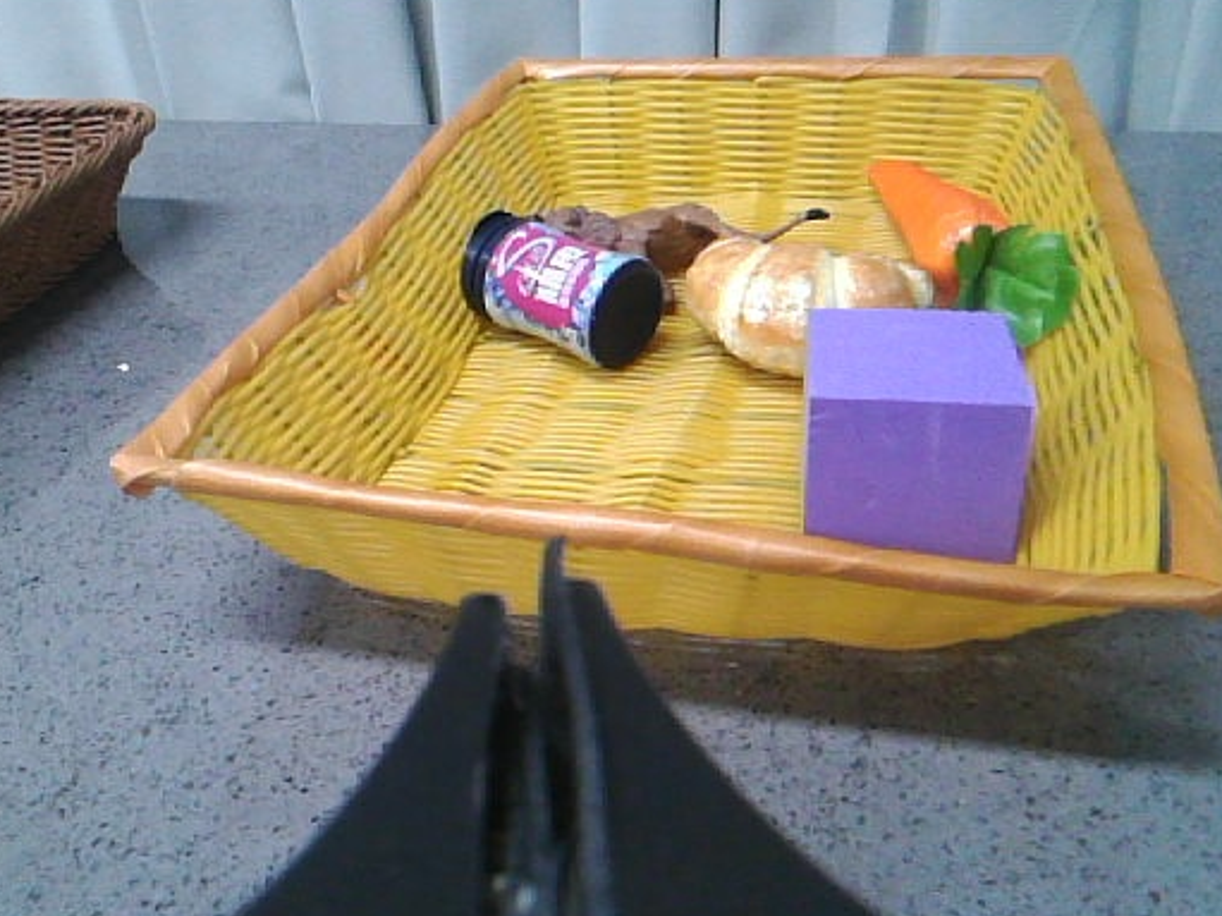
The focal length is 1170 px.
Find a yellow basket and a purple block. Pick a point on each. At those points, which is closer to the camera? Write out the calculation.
Yellow basket: at (400, 443), depth ≈ 44.2 cm
Purple block: at (919, 395), depth ≈ 33.2 cm
Compare the depths: 33.2 < 44.2
Closer to the camera: purple block
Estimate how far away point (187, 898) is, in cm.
29.4
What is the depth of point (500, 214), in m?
0.51
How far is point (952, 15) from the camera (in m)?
0.69
